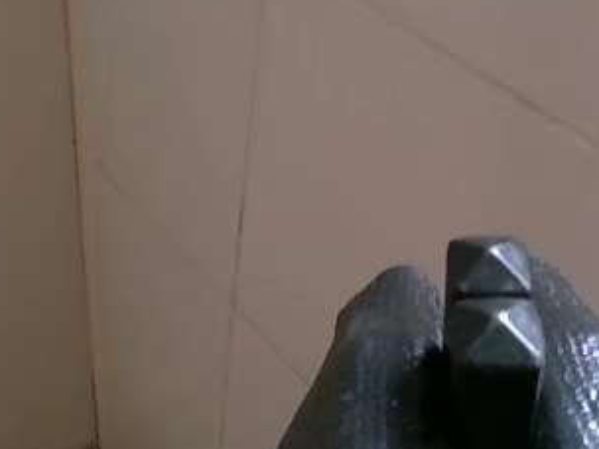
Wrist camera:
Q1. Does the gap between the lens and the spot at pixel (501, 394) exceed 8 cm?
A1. No

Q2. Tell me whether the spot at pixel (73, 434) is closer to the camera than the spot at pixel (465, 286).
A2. No

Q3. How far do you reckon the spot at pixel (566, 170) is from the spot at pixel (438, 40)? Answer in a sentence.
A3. The estimated distance from the spot at pixel (438, 40) to the spot at pixel (566, 170) is 8.0 cm.

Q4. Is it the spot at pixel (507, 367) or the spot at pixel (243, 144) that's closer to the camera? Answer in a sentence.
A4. Weighing the spot at pixel (507, 367) against the spot at pixel (243, 144) for camera distance, the nearer is the spot at pixel (507, 367).

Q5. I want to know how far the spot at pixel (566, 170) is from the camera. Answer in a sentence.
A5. In camera coordinates, the spot at pixel (566, 170) has a depth of 29.7 cm.

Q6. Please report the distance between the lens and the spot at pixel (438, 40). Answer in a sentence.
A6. The image puts the spot at pixel (438, 40) at a depth of 33.3 cm.

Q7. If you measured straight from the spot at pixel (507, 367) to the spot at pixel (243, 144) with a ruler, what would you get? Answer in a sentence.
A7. Taking depth into account, the spot at pixel (507, 367) and the spot at pixel (243, 144) are 44.9 cm apart.

